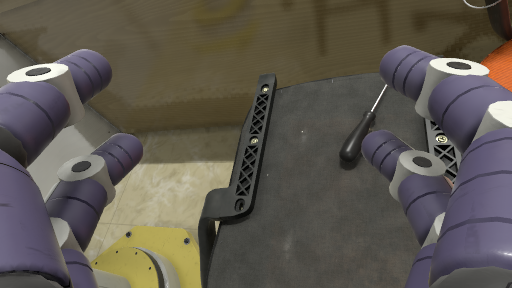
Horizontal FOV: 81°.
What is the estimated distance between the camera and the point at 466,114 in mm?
119

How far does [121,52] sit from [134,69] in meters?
0.084

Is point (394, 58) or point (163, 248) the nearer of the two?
point (394, 58)

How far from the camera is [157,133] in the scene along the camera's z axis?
5.013 ft

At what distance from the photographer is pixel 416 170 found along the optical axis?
0.173 metres

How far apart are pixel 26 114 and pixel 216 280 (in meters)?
0.449

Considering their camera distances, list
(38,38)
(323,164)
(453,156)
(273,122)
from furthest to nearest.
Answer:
(38,38)
(273,122)
(323,164)
(453,156)

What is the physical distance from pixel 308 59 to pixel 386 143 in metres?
0.829

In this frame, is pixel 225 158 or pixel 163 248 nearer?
pixel 163 248

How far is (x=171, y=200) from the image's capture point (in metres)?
1.268

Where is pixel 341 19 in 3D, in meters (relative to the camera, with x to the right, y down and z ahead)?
(0.238, -0.347, 0.835)

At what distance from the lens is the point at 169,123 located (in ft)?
4.767

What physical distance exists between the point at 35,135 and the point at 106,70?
7.0 centimetres

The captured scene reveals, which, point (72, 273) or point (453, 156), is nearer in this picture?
point (72, 273)

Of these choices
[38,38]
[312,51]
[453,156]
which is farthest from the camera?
[38,38]

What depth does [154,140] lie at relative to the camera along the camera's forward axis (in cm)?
150.7

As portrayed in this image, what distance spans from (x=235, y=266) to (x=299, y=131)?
279mm

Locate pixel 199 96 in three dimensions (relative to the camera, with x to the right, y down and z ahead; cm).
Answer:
(-23.3, -19.5, 123.4)

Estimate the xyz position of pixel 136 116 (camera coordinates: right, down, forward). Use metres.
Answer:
(-0.576, -0.133, 1.446)

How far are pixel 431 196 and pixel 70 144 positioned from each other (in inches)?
58.86

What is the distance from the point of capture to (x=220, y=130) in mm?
1389

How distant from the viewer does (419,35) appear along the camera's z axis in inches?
33.05

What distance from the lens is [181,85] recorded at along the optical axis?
1192 millimetres
